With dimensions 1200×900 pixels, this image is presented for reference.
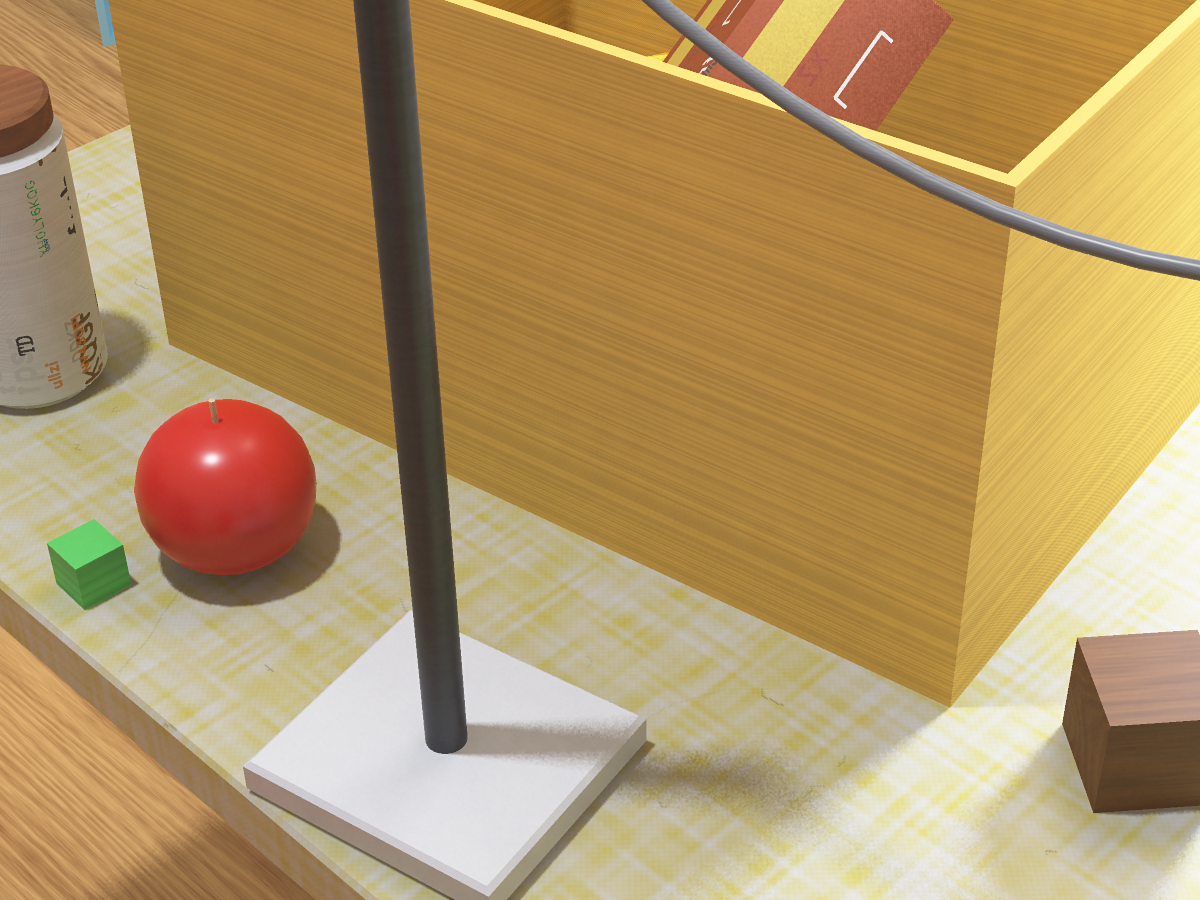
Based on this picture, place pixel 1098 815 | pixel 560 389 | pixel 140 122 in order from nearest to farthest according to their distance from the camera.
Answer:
1. pixel 1098 815
2. pixel 560 389
3. pixel 140 122

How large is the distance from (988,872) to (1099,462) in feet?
0.60

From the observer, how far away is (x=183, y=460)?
0.78 metres

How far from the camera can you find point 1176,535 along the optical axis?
830 millimetres

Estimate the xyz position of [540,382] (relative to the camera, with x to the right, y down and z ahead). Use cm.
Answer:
(-2.3, -2.6, 80.0)

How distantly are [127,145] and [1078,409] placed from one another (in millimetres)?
555

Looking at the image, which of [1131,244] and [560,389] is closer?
[1131,244]

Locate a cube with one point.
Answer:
(89, 564)

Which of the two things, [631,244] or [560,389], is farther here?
[560,389]

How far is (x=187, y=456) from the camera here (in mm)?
782

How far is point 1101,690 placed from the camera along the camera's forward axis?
0.70m

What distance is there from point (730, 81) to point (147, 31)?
23.5cm

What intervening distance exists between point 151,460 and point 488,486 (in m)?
0.14

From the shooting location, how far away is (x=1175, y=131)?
730 mm

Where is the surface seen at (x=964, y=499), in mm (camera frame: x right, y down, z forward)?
(123, 17, 699)

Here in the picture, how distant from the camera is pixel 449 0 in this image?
2.373ft

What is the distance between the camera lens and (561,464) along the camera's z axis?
0.82 meters

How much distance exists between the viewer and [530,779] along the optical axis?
28.04 inches
